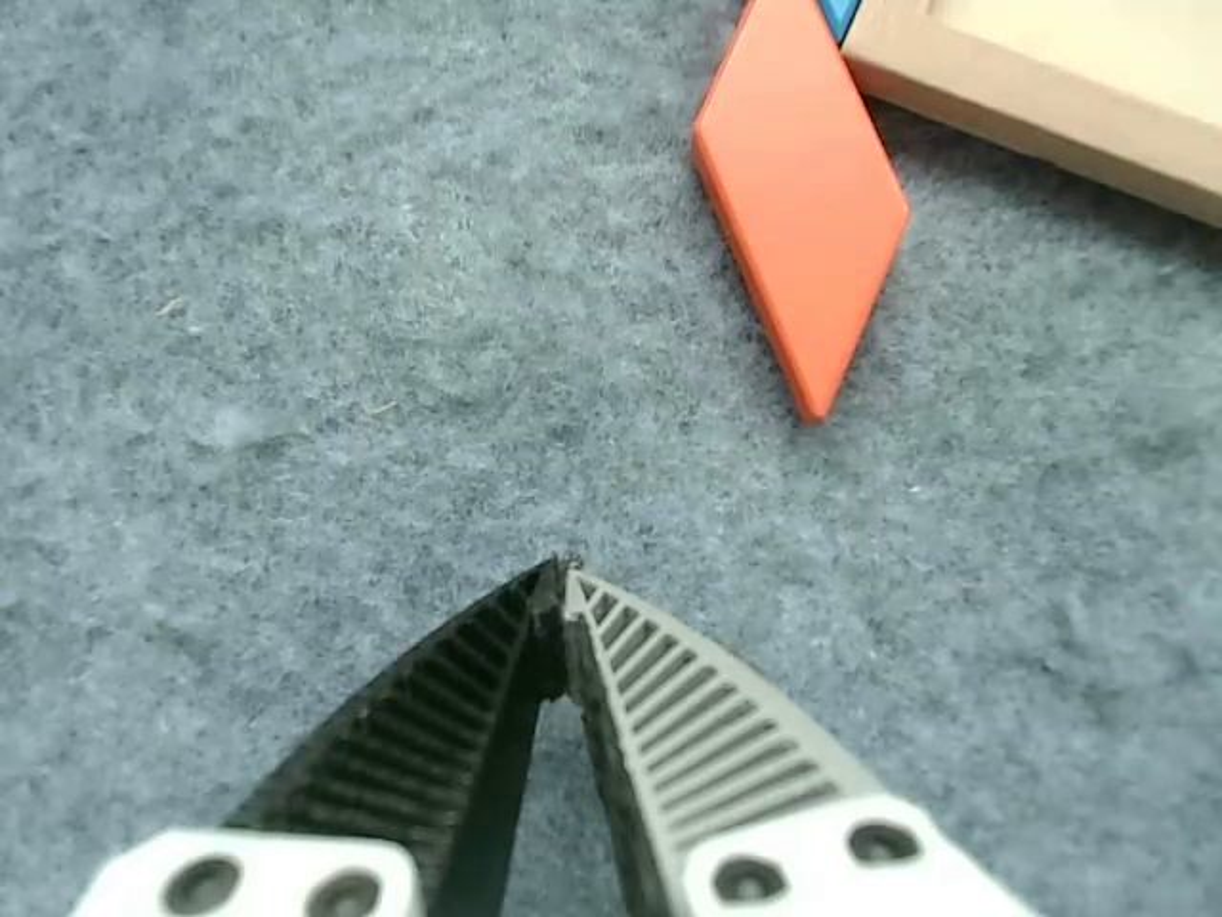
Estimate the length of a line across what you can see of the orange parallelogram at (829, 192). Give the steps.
Physical size ~ 2.6 cm
Edge pixels: (727, 235), (891, 166)
Size in pixels = sqrt((891 - 727)**2 + (235 - 166)**2) = 178 px
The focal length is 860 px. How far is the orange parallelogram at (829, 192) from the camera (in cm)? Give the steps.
Distance = focal length * physical size / size in pixels = 860 * 2.6 / 178 = 12.6 cm
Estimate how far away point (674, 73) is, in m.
0.140
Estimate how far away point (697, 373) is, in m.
0.135
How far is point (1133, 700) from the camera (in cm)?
12.5
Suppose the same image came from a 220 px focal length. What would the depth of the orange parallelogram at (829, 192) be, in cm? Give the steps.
Distance = focal length * physical size / size in pixels = 220 * 2.6 / 178 = 3.2 cm
